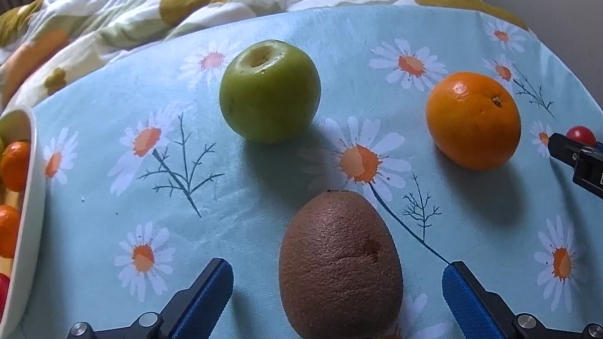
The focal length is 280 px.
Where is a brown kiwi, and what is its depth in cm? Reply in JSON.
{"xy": [340, 266], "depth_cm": 9.4}
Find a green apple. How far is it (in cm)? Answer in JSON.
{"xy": [270, 90], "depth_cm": 11.5}
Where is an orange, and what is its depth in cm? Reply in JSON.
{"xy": [473, 120], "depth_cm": 12.5}
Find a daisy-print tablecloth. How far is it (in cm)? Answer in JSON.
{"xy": [259, 199], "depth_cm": 13.8}
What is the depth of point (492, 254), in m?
0.139
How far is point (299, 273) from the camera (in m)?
0.099
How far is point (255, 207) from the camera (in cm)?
13.6
